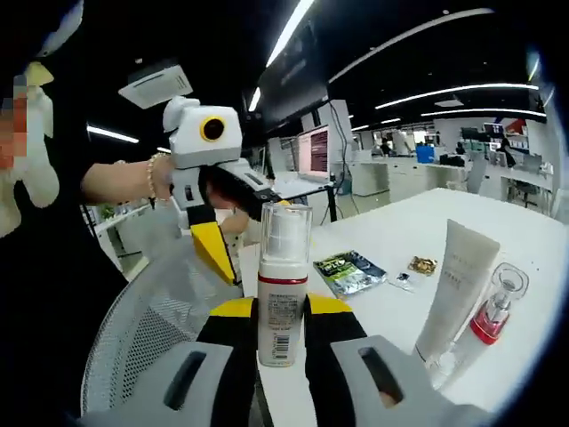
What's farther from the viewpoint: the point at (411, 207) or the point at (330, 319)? The point at (411, 207).
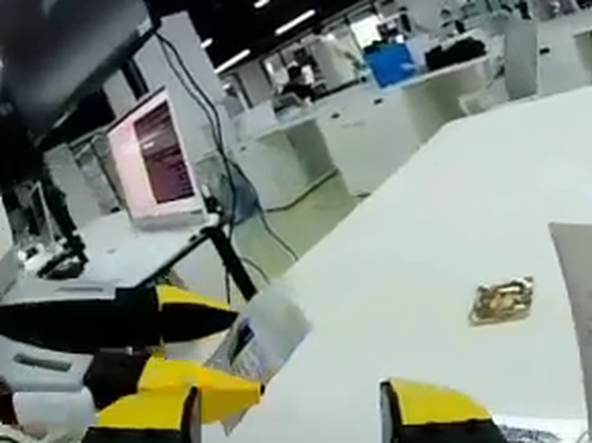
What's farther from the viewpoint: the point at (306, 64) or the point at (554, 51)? The point at (306, 64).
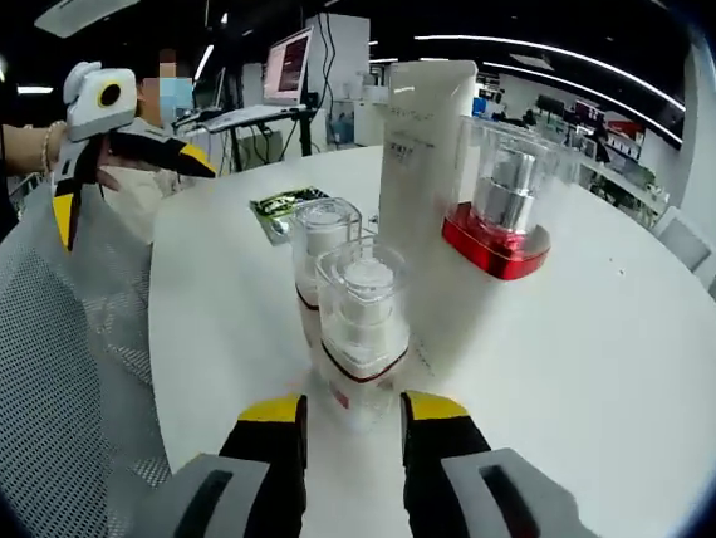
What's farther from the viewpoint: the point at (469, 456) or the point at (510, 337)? The point at (510, 337).
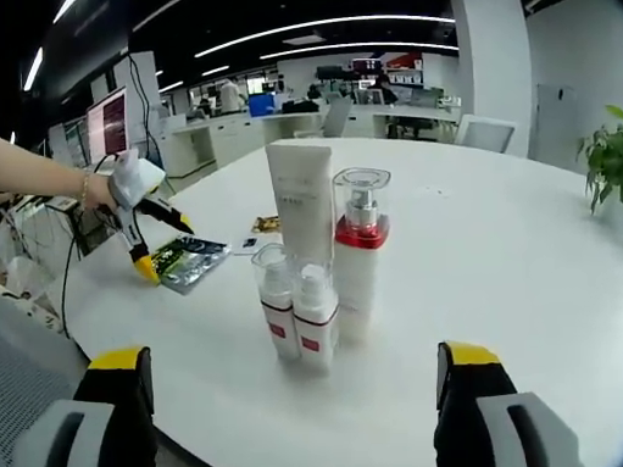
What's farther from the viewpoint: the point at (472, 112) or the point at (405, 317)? The point at (472, 112).
